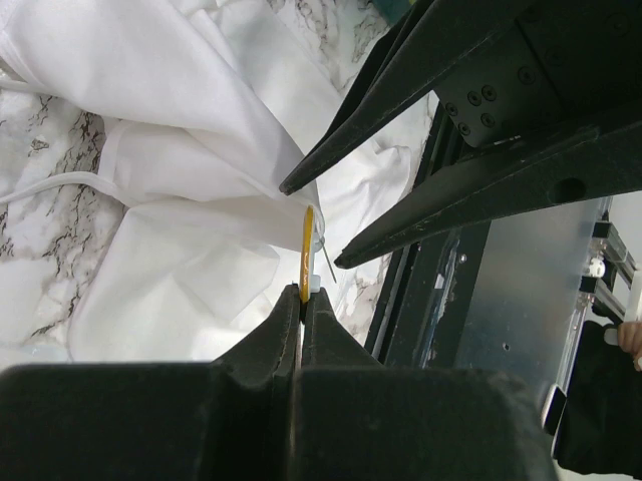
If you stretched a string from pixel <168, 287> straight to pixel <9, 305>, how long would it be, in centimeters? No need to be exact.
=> 7 cm
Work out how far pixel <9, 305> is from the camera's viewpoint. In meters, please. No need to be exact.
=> 0.19 m
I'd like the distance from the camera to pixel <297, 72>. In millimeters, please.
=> 277 mm
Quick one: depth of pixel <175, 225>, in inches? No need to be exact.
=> 9 in
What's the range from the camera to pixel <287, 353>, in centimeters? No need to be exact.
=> 8 cm
